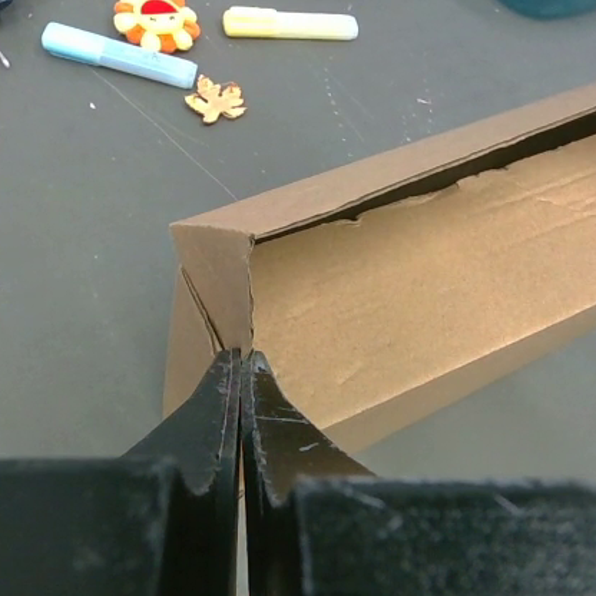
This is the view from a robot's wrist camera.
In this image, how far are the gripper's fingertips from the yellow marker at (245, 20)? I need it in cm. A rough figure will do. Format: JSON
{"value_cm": 40}
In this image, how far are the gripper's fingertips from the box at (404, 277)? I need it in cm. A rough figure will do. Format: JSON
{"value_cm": 6}
